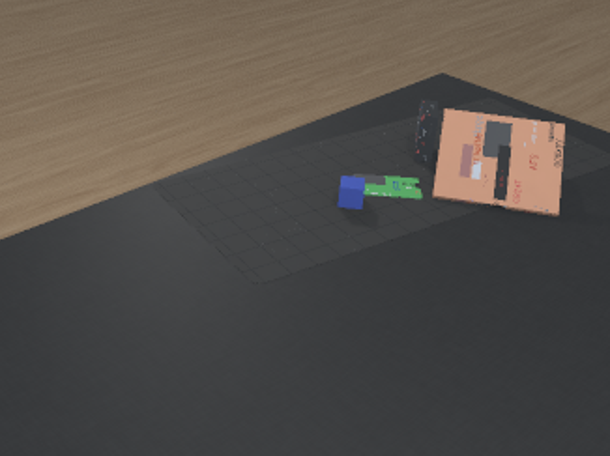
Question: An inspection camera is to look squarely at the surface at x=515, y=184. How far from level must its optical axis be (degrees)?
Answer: 53 deg.

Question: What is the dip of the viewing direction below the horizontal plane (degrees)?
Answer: 32 deg.

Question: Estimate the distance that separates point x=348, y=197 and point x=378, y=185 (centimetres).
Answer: 7.8cm.

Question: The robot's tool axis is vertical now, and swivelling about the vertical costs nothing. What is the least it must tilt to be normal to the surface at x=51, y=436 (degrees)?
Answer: 0 deg.

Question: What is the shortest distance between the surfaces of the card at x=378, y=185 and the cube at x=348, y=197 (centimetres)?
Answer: 0.9cm.

